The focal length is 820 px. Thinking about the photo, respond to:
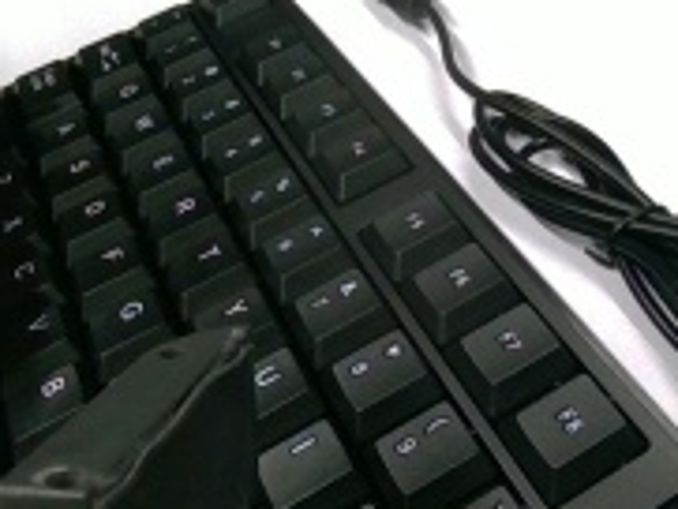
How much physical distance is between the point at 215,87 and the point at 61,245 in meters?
0.06

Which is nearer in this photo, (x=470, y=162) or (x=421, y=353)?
(x=421, y=353)

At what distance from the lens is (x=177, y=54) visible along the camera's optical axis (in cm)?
24.1

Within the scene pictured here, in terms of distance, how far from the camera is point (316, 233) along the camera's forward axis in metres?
0.17

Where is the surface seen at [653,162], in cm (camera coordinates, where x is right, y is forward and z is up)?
(7.6, 19.0, 2.3)

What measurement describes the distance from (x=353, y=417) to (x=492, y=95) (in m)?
0.10

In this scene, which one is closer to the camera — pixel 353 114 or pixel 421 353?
pixel 421 353

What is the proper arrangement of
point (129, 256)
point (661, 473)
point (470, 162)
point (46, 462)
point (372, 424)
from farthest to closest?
point (470, 162) → point (129, 256) → point (372, 424) → point (661, 473) → point (46, 462)

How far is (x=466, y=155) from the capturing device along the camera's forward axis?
0.21 meters

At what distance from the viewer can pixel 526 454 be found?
4.95 inches

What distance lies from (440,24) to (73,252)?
0.12 m

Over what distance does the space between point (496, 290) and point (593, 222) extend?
35mm

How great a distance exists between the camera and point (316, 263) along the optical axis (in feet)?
0.55

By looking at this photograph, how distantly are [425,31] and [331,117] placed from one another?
7.2 centimetres

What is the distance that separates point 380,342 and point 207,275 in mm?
45

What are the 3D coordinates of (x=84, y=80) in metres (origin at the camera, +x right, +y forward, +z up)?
(-0.070, 0.249, 0.049)

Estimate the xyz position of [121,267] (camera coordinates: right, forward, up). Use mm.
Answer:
(-46, 186, -3)

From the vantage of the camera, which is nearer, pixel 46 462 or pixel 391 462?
pixel 46 462

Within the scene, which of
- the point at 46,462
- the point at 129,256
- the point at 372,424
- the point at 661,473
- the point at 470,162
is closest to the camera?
the point at 46,462

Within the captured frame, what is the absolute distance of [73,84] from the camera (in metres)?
0.25

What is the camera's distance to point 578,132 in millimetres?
197

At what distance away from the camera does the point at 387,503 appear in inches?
5.16

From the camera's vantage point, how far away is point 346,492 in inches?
5.16
